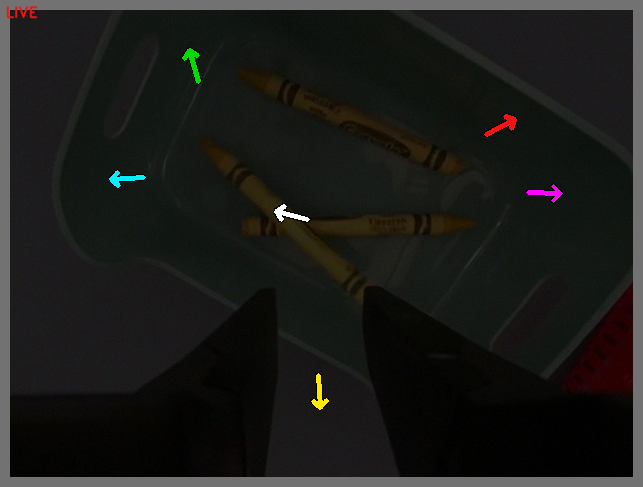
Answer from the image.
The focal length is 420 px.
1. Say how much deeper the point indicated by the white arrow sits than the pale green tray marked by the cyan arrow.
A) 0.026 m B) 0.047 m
A
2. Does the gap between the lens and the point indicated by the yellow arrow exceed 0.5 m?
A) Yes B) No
B
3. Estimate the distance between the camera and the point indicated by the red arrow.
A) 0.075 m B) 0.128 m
B
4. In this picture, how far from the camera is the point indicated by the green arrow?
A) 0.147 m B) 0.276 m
A
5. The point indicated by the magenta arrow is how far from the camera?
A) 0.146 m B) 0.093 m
A
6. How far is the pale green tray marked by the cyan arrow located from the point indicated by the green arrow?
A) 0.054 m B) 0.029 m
A
